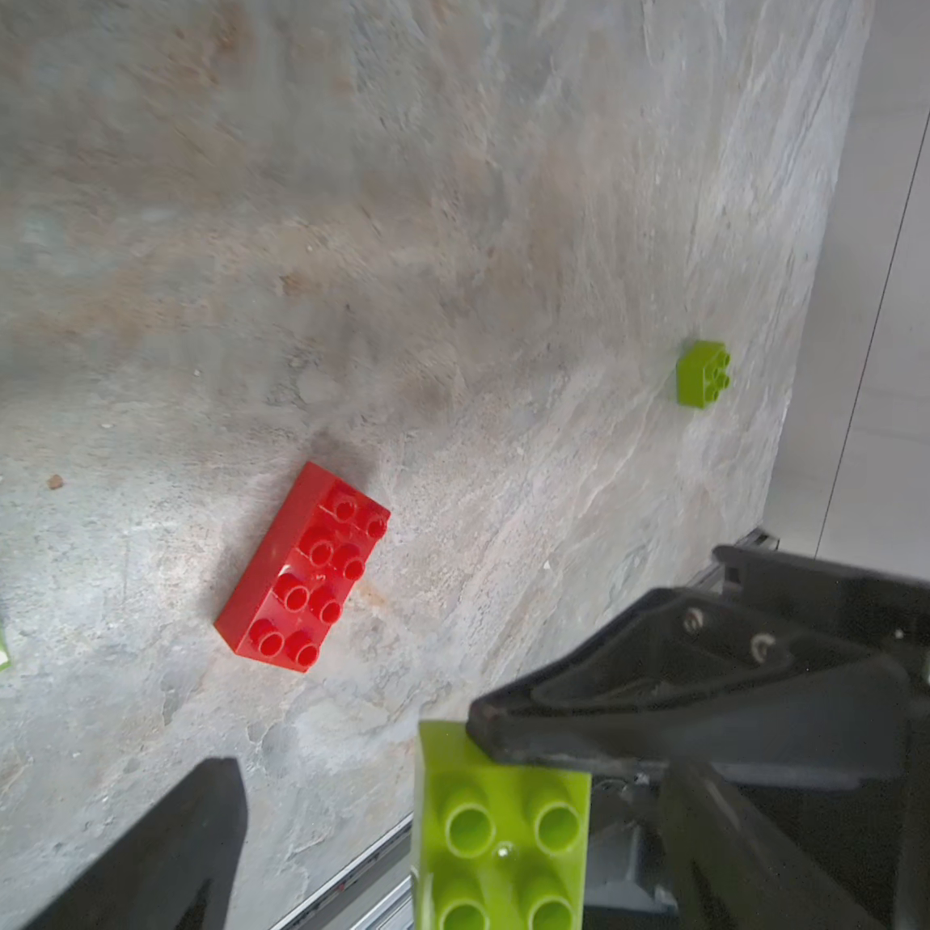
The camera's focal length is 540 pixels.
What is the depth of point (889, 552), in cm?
58.3
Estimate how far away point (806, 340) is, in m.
0.557
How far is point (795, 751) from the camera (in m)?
0.110
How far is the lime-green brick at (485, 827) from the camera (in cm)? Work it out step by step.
Actual size ≈ 3.3 cm
Edges: (414, 824), (587, 833)
Apparent size = √((587 − 414)² + (833 − 824)²) = 173 px
Depth = focal length × actual size / apparent size = 540 × 3.3 / 173 = 10.3 cm
